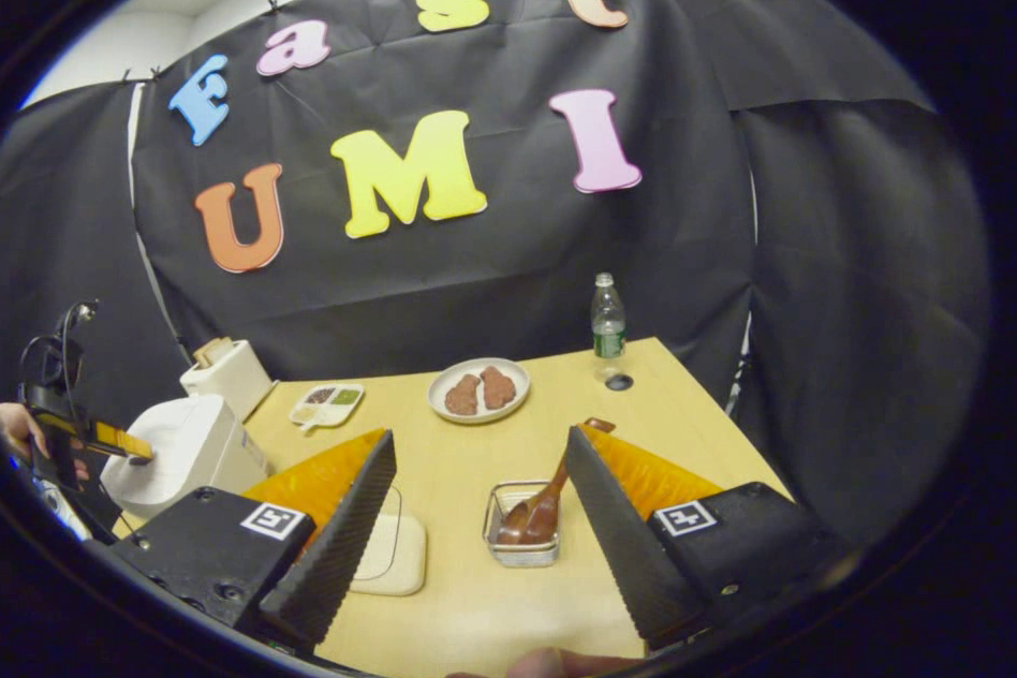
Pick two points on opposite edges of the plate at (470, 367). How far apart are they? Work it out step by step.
Actual span ≈ 20.5 cm
Edge pixels: (427, 395), (529, 386)
Apparent span = √((529 − 427)² + (395 − 386)²) = 102 px
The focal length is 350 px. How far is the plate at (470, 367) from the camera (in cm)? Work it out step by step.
Distance = focal length × actual span ÷ apparent span = 350 × 20.5 ÷ 102 = 70.3 cm
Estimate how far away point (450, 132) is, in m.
0.74
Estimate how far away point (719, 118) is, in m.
0.64
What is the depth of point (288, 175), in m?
0.76
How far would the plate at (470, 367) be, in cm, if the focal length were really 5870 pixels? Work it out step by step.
Distance = focal length × actual span ÷ apparent span = 5870 × 20.5 ÷ 102 = 1179.8 cm
